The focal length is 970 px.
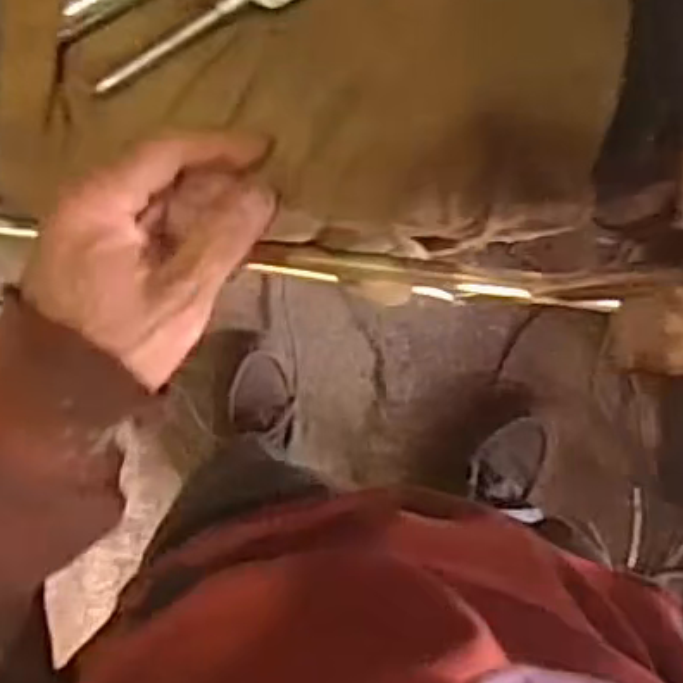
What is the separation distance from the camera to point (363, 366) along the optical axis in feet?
4.35

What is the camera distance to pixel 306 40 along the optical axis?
441 millimetres

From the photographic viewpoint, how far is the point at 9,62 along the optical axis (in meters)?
0.42

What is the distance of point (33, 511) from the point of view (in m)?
0.35

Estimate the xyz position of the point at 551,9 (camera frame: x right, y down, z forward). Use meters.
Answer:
(0.084, -0.135, 0.391)

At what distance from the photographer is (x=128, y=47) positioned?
0.44 metres

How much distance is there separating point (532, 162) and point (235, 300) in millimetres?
898

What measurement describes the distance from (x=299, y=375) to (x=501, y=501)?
0.31 metres

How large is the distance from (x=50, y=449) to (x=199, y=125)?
6.93 inches

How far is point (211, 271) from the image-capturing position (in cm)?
36.4

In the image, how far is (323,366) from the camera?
1317 mm

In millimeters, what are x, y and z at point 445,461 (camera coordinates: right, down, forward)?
(137, 159, 1326)

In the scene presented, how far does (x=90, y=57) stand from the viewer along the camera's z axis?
0.44 m

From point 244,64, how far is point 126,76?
0.06m

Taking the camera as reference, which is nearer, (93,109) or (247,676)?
(247,676)

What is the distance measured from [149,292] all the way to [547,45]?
0.19 metres

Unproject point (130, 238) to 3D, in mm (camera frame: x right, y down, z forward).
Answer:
(-80, -39, 356)

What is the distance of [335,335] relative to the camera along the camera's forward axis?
4.327 feet
